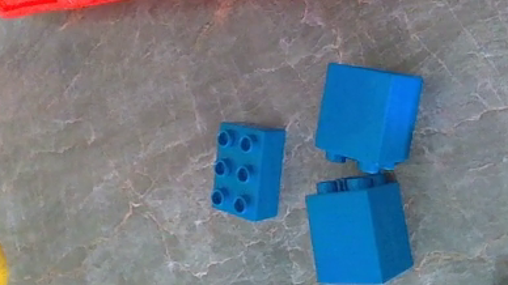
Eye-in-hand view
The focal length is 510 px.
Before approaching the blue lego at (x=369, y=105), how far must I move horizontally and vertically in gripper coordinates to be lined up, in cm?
right 4.4 cm and down 3.2 cm

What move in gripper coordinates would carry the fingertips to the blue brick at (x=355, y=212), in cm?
right 3.8 cm, down 7.3 cm and forward 9.9 cm

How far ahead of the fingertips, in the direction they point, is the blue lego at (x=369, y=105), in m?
0.117 m

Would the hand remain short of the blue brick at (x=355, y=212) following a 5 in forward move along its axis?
no

